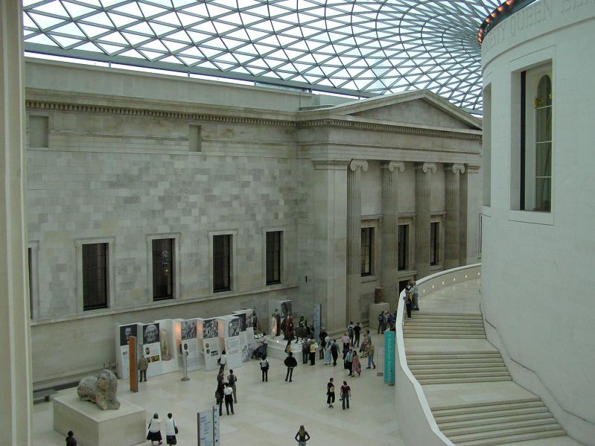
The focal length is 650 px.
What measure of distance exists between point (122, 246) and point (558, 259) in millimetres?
17878

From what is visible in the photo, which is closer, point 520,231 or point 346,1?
point 520,231

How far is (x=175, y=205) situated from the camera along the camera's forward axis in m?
30.2

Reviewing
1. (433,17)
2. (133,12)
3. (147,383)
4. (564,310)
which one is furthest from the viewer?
(433,17)

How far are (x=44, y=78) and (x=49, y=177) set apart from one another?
401cm

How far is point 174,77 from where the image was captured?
98.9 ft

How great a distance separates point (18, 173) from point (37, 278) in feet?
68.8

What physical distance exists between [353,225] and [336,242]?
167 centimetres

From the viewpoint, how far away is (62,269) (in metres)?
26.5

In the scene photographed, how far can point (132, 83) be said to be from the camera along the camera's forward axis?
29.1 meters

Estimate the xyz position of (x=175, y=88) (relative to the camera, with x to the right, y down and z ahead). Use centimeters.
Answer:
(-578, -634, 3060)

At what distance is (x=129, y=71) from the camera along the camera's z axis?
28.8 meters

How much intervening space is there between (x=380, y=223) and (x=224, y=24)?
14.9m

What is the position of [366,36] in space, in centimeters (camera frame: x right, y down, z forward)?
(470, -1262, 4384)

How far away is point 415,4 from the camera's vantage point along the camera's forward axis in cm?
3812

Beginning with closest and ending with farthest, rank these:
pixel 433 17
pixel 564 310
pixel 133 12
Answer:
pixel 564 310 < pixel 133 12 < pixel 433 17

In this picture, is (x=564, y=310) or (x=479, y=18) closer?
(x=564, y=310)

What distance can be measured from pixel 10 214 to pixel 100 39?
31858 mm

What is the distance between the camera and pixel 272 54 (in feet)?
140

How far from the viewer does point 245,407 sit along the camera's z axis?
76.1 feet

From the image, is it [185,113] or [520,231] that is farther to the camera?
[185,113]

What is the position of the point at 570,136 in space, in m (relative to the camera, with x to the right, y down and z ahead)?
(8.02, -2.53, 18.96)

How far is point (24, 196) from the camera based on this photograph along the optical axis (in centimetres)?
660
